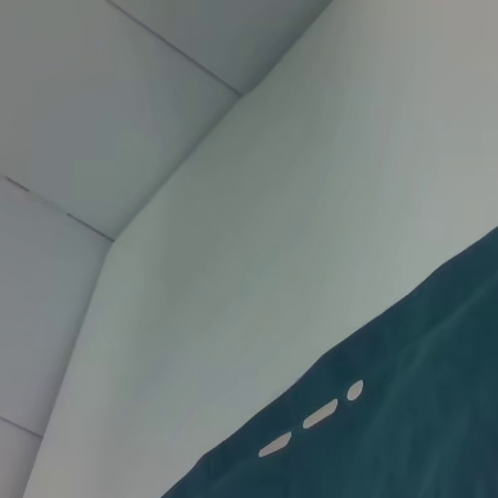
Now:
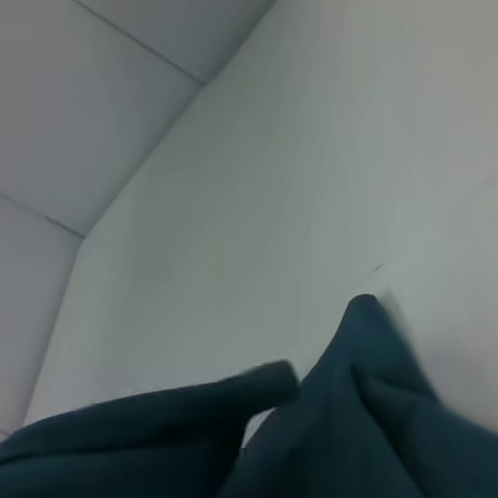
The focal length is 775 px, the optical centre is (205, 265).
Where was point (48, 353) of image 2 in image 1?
[73, 354]
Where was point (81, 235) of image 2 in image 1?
[110, 238]
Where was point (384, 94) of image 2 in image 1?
[432, 121]
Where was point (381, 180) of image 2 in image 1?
[428, 209]
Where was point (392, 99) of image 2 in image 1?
[440, 127]
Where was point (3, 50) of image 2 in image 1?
[43, 53]
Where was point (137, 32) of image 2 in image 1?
[178, 41]
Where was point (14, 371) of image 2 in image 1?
[39, 371]
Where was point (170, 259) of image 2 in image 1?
[202, 271]
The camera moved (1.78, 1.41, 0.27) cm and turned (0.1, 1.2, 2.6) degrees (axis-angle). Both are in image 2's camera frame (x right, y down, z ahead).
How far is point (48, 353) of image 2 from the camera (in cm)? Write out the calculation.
In image 1: (73, 354)
Lens distortion: small
Without the rotation = (73, 354) rotated by (-0.1, -1.2, -2.6) degrees = (60, 362)
Shift in x = 60 − 48 = 12 px
Pixels from centre = 60 − 205 = -145 px
Depth = (focal length × move right − pixels from centre × move ahead) ÷ shift = (775 × 1.78 − (-145) × 0.27) ÷ 12 = (1379.5 − (-39.15)) ÷ 12 = 1418.65 ÷ 12 = 118.2 cm
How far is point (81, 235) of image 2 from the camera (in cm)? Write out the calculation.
In image 1: (110, 238)
Lens distortion: small
Without the rotation = (110, 238) rotated by (-0.1, -1.2, -2.6) degrees = (92, 244)
Shift in x = 92 − 81 = 11 px
Pixels from centre = 92 − 205 = -113 px
Depth = (focal length × move right − pixels from centre × move ahead) ÷ shift = (775 × 1.78 − (-113) × 0.27) ÷ 11 = (1379.5 − (-30.51)) ÷ 11 = 1410.01 ÷ 11 = 128.2 cm
